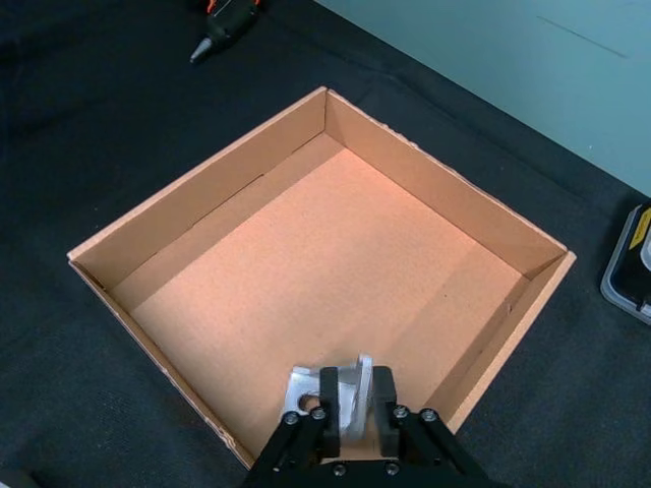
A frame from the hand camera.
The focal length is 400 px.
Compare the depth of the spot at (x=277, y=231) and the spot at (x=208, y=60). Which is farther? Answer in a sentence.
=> From the camera's viewpoint, the farther of the spot at (x=277, y=231) and the spot at (x=208, y=60) is the spot at (x=208, y=60).
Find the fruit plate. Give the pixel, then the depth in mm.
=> The camera can't see the fruit plate from here.
